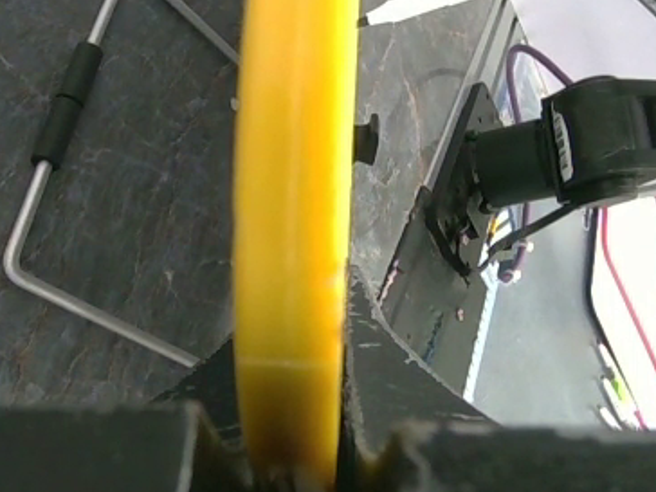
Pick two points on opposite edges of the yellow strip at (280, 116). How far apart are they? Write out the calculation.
Actual size ≈ 1.0 cm
Opposite edges: (239, 115), (352, 120)
Size in the image = √((352 - 239)² + (120 - 115)²) = 113 px
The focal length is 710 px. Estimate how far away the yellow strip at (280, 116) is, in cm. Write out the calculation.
Distance = focal length · actual size / size in the image = 710 · 1.0 / 113 = 6.3 cm
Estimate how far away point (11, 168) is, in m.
0.24
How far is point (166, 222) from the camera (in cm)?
29.5
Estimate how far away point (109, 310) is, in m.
0.26
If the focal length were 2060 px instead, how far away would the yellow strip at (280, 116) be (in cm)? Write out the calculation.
Distance = focal length · actual size / size in the image = 2060 · 1.0 / 113 = 18.2 cm
